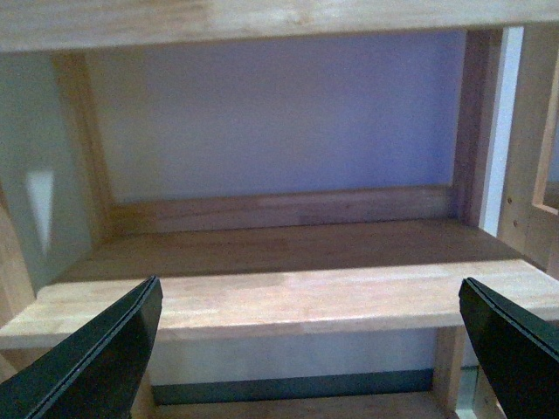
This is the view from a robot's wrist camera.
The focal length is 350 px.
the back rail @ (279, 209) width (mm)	57
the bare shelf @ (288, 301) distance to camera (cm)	39.3
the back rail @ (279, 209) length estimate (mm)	606
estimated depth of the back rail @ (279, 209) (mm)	617
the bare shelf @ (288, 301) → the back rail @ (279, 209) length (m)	0.248
